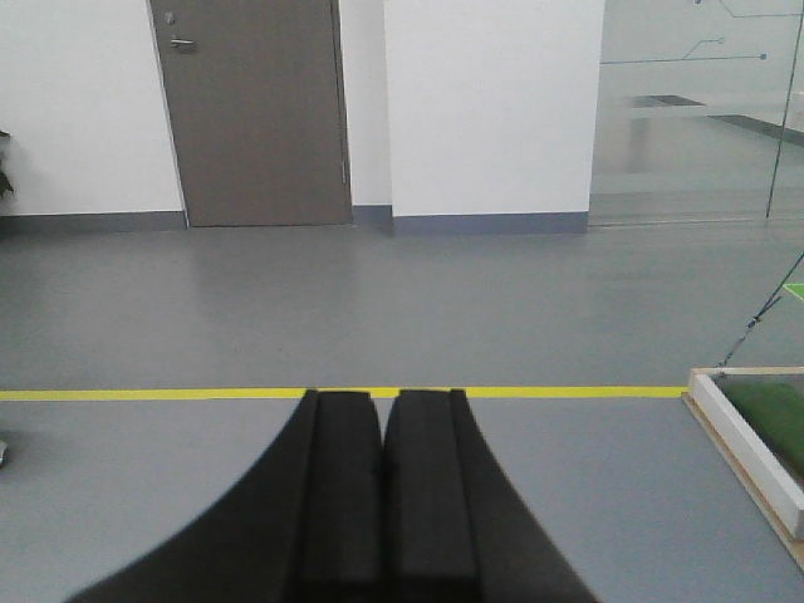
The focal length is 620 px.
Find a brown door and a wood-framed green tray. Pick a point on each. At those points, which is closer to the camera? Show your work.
Brown door: at (250, 113), depth ≈ 319.6 cm
Wood-framed green tray: at (754, 427), depth ≈ 149.0 cm
Depths: 149.0 < 319.6
Closer to the camera: wood-framed green tray
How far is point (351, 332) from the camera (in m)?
2.17
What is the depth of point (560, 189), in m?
2.99
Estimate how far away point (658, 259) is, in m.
2.66
